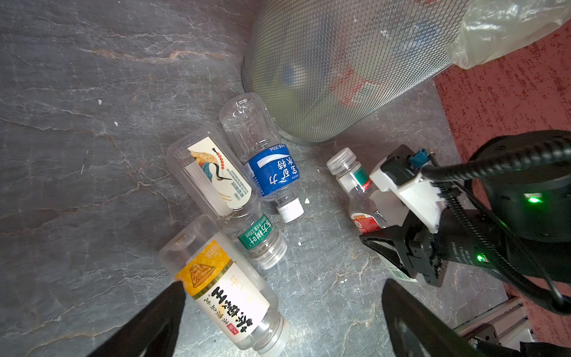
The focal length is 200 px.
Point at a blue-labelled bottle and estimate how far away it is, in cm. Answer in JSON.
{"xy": [250, 129], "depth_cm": 25.0}
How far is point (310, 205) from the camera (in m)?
0.324
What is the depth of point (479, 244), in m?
0.196
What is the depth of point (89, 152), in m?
0.214
